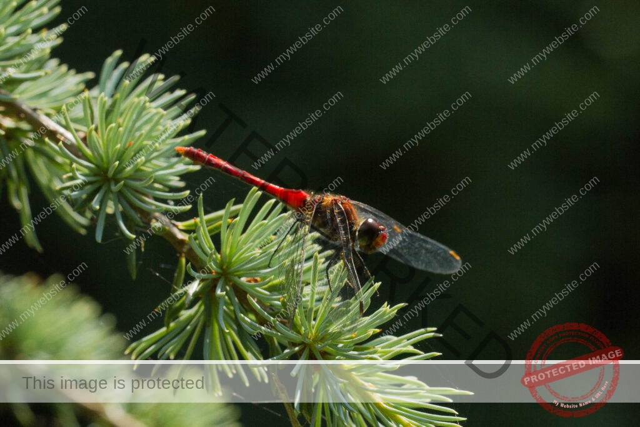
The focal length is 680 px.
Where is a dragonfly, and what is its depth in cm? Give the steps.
Pixel: (340, 229)
Endpoints: (175, 149), (454, 271)
Span in the image = √((454 − 175)² + (271 − 149)²) = 305 px
Physical span ≈ 4.5 cm
Distance from the camera = focal length × physical span / span in the image = 680 × 4.5 / 305 = 10.0 cm
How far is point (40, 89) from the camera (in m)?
0.099
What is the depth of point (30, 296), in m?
0.111
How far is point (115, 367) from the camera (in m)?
0.111
